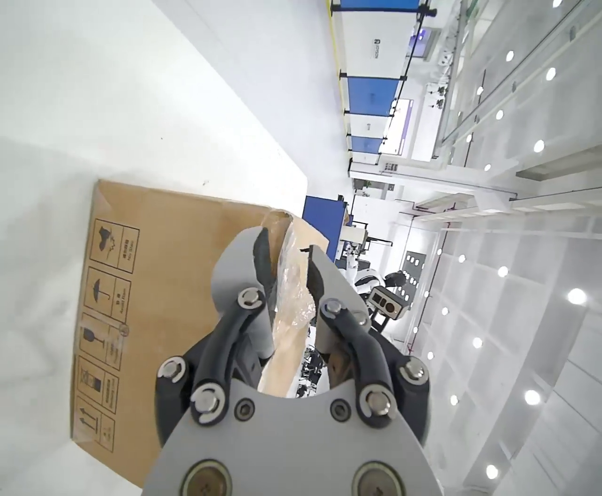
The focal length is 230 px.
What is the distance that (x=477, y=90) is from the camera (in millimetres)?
5412

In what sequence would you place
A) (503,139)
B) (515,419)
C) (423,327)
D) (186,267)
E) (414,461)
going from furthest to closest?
(423,327)
(503,139)
(515,419)
(186,267)
(414,461)

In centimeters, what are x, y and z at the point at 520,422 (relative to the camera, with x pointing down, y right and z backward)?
(280.9, 377.8, -328.6)

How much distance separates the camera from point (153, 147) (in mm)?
210

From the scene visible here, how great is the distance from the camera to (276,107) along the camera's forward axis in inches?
75.66

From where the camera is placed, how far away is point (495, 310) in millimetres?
4382

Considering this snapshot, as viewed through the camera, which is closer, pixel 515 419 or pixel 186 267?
pixel 186 267

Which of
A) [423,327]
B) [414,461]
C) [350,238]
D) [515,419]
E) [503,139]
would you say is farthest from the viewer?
[423,327]

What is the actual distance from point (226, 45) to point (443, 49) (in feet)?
22.806

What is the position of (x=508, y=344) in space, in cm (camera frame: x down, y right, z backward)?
(169.4, 396.1, -387.0)

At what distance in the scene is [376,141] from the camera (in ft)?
19.955

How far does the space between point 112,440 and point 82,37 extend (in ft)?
0.983

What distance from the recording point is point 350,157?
716.0cm

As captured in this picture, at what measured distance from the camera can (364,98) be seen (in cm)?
440.4

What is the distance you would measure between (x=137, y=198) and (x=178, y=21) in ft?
3.994

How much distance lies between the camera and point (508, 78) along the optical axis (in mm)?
4003

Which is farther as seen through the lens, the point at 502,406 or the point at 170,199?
the point at 502,406

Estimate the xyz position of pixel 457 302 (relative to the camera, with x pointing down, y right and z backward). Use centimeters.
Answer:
(125.1, 417.2, -556.2)

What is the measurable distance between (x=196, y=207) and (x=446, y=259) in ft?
25.495

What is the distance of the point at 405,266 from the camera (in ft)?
23.290

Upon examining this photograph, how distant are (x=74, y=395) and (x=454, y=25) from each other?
846.7cm

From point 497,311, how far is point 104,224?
6.080 meters

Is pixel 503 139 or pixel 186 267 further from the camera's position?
pixel 503 139
